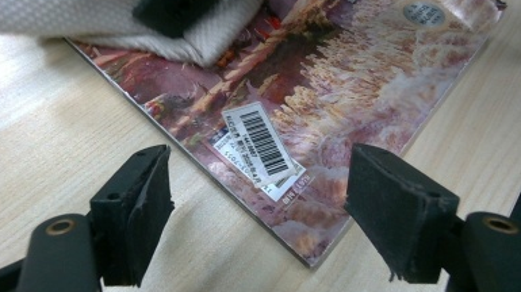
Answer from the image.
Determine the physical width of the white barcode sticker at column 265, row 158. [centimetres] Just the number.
1.9
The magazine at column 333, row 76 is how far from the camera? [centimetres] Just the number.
14.9
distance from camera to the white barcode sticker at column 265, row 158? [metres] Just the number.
0.125
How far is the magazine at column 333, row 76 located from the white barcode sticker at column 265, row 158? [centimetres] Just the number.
5.9
